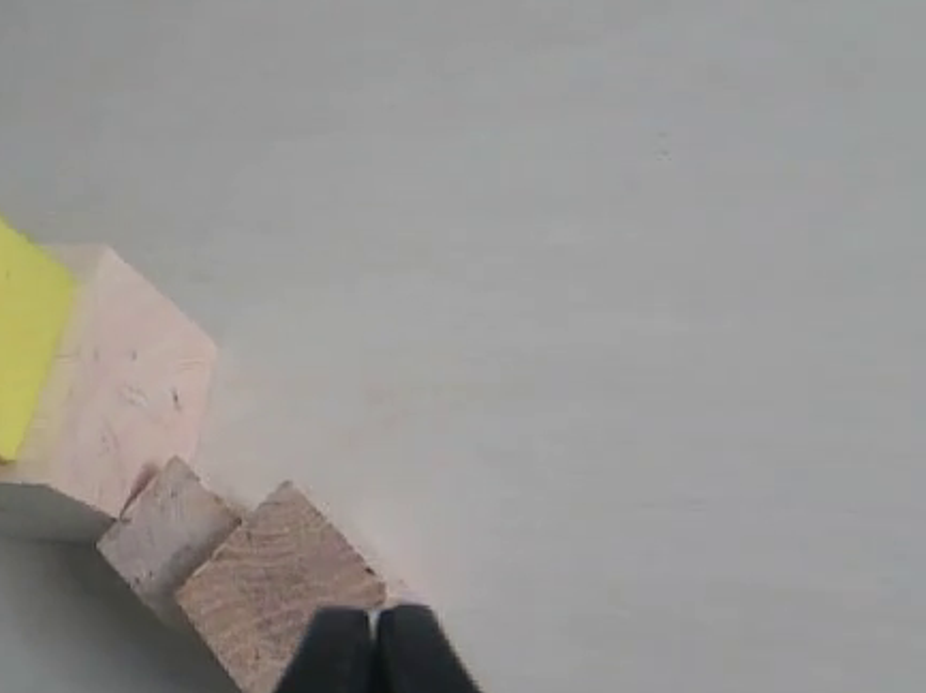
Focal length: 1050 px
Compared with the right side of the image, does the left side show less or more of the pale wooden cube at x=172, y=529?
more

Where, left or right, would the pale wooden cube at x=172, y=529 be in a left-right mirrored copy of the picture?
right

